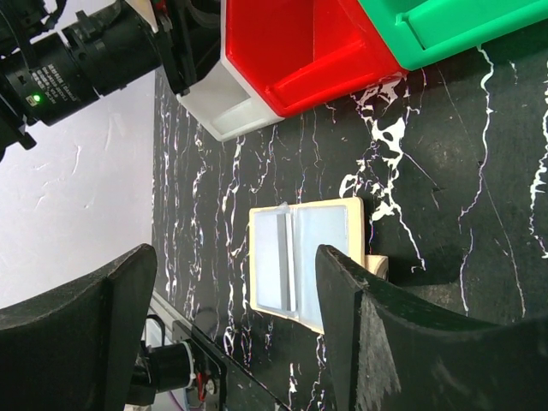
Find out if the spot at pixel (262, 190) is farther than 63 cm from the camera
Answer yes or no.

no

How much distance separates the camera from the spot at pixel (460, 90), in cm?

approximately 21.0 cm

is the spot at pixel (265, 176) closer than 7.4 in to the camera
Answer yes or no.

no

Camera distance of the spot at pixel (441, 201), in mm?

approximately 219 mm

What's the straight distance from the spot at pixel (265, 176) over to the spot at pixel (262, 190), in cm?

approximately 1.6 cm

